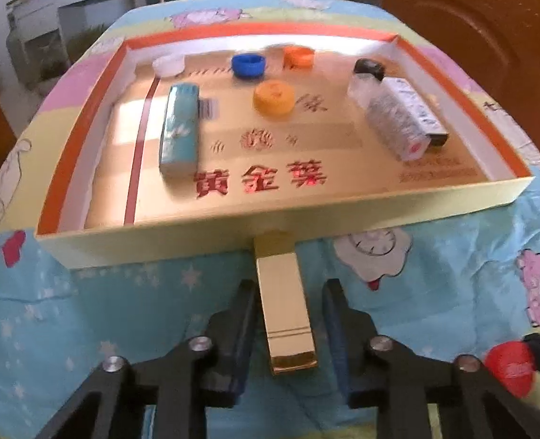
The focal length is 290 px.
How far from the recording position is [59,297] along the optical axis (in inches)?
4.63

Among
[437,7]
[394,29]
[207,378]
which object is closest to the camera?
[207,378]

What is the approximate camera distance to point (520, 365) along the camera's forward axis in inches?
3.09

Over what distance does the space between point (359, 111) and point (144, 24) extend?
14.69 inches

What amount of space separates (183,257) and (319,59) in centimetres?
23.5

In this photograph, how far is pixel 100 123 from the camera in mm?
180

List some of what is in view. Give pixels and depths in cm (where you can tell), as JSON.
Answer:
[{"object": "gold bar-shaped box", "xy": [285, 304], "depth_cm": 11.2}, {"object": "teal box", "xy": [179, 130], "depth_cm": 16.7}, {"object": "clear bottle", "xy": [395, 113]}, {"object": "shallow cardboard tray", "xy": [247, 230], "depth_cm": 12.4}]

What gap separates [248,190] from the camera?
161 millimetres

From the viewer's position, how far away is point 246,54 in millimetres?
229

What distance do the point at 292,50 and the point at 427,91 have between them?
139 millimetres

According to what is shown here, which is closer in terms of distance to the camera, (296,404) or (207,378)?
(207,378)

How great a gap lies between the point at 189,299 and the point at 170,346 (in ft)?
0.078

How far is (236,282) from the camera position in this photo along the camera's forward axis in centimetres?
13.2

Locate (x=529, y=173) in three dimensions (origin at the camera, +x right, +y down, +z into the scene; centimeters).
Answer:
(18.2, -3.1, 14.3)

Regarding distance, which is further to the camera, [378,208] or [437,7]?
[437,7]

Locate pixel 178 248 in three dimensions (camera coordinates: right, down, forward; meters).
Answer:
(-0.041, 0.013, 0.127)

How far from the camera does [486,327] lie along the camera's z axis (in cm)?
11.6

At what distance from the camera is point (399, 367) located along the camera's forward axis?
6.6cm
